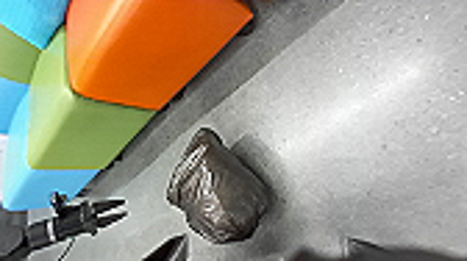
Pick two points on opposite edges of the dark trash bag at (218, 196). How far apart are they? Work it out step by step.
True size ≈ 27.3 cm
Endpoints: (184, 160), (251, 231)
Apparent size = √((251 - 184)² + (231 - 160)²) = 98 px
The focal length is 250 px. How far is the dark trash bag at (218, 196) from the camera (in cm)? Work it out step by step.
Depth = focal length · true size / apparent size = 250 · 27.3 / 98 = 69.6 cm
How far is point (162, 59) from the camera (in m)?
0.846
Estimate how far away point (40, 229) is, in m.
0.553
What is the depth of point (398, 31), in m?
0.627
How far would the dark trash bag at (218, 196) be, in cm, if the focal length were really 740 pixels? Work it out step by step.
Depth = focal length · true size / apparent size = 740 · 27.3 / 98 = 206.1 cm
